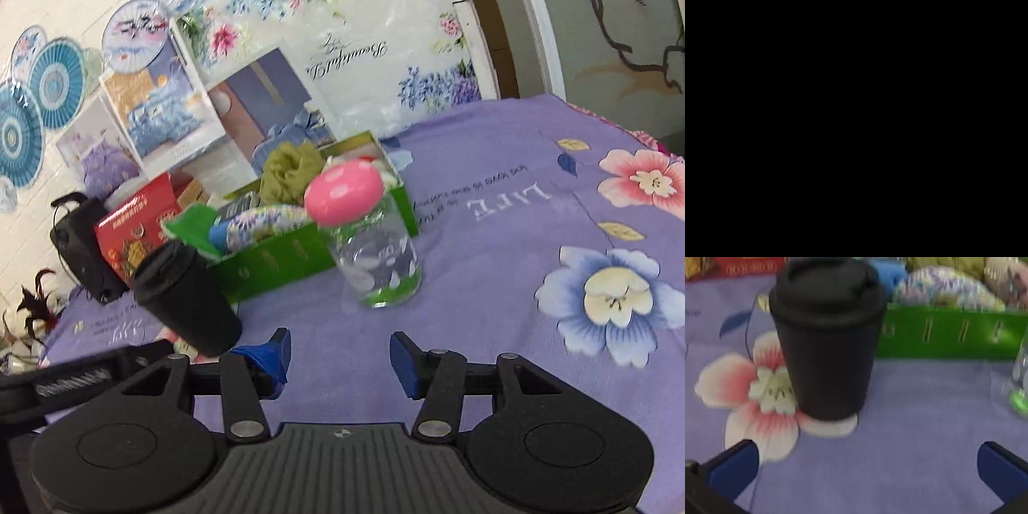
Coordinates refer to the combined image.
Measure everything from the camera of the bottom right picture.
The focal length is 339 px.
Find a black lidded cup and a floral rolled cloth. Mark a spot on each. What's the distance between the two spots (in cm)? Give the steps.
Black lidded cup: pixel (826, 336), depth ≈ 21.8 cm
Floral rolled cloth: pixel (942, 286), depth ≈ 28.3 cm
Offset in the image plane ≈ 10.2 cm
Depth offset = 28.3 - 21.8 = 6.5 cm
Distance = sqrt(offset in the image plane^2 + depth offset^2) = sqrt(10.2^2 + 6.5^2) = 12.1 cm
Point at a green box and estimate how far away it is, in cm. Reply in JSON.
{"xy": [951, 332], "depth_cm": 32.8}
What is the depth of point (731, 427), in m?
0.268
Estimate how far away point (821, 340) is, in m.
0.220
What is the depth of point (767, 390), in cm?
30.3
